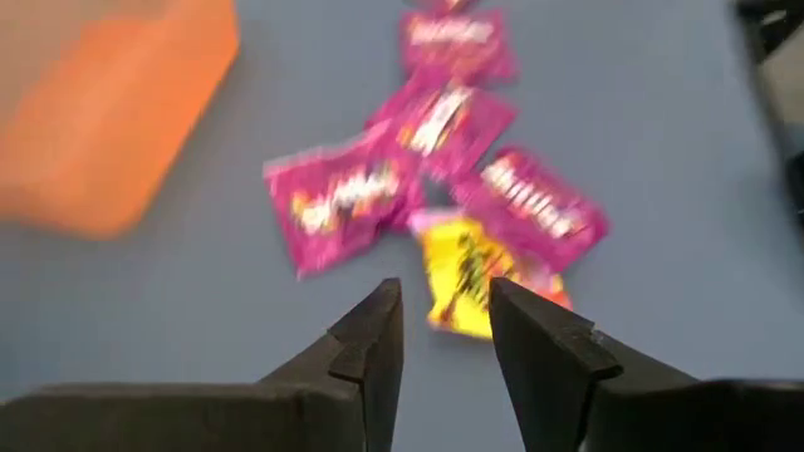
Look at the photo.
> To shove the magenta packet located at [534, 212] toward the middle of the image, which side of it do you press on, right or left?
Right.
> Reading the photo right to left like a line of Arabic text, do you come to the magenta packet located at [534, 212] after or before the photo's centre?
Before.
